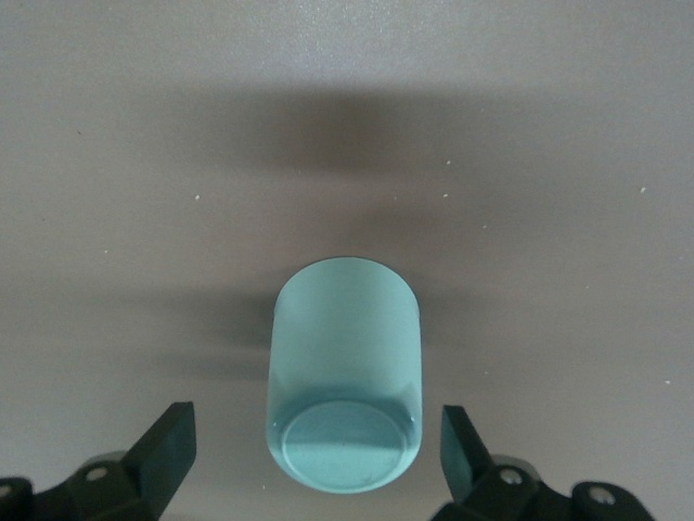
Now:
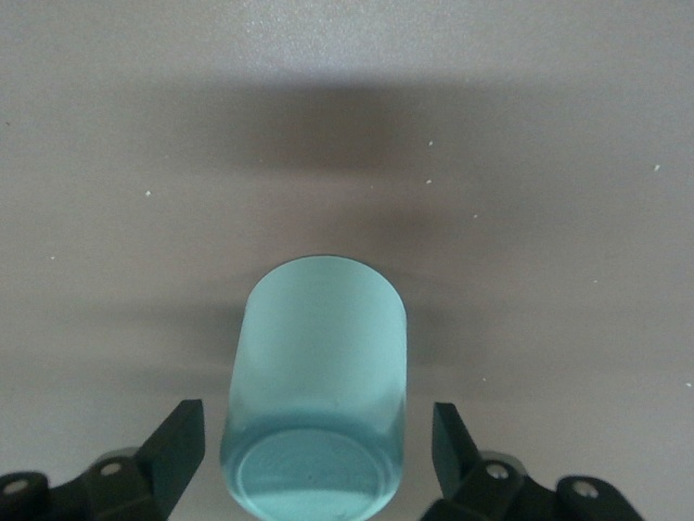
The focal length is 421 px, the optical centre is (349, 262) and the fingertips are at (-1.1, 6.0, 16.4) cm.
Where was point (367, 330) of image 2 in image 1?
[389, 324]
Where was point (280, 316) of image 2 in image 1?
[313, 309]
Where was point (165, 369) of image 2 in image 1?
[196, 354]
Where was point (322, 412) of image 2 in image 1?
[351, 391]
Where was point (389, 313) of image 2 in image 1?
[406, 311]
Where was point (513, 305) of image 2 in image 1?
[515, 306]
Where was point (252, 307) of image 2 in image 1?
[284, 302]
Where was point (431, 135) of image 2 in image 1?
[438, 142]
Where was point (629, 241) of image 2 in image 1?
[619, 252]
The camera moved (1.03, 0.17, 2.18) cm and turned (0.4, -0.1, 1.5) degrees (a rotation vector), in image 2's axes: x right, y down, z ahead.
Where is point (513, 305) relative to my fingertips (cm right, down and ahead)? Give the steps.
Same point in image 1: (515, 306)
Lens distortion: small
With the camera's turn undone = (515, 306) rotated by (-0.4, 0.1, -1.5) degrees = (517, 305)
Shift in x = 517 - 513 = 4 px, too small to triangulate
Estimated depth ≈ 19.2 cm
Right of the camera = (x - centre x) × depth / focal length = (513 - 349) × 19.2 / 421 = 7.5 cm
Down from the camera = (y - centre y) × depth / focal length = (305 - 262) × 19.2 / 421 = 2.0 cm
Offset = (right, down, depth) - fingertips = (7.5, 2.0, 19.2) - (-1.1, 6.0, 16.4) = (8.6, -4.0, 2.8) cm
Would closing now pinch that exact spot? no
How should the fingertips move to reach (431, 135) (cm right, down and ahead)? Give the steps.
Same point in image 1: (438, 142)
Lens distortion: small
With the camera's turn undone = (438, 142) rotated by (-0.4, 0.1, -1.5) degrees = (435, 143)
Shift in y = 143 - 135 = 8 px, too small to triangulate
Estimated depth ≈ 16.1 cm
Right of the camera = (x - centre x) × depth / focal length = (431 - 349) × 16.1 / 421 = 3.1 cm
Down from the camera = (y - centre y) × depth / focal length = (135 - 262) × 16.1 / 421 = -4.9 cm
Offset = (right, down, depth) - fingertips = (3.1, -4.9, 16.1) - (-1.1, 6.0, 16.4) = (4.2, -10.9, -0.3) cm
Would closing now pinch that exact spot? no
